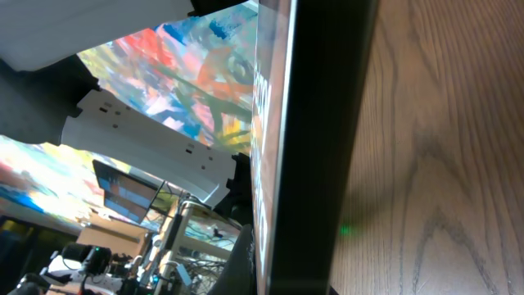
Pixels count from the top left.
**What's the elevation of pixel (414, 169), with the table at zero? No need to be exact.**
around 0cm

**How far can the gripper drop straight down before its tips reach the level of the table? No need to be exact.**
around 21cm

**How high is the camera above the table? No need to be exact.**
around 26cm

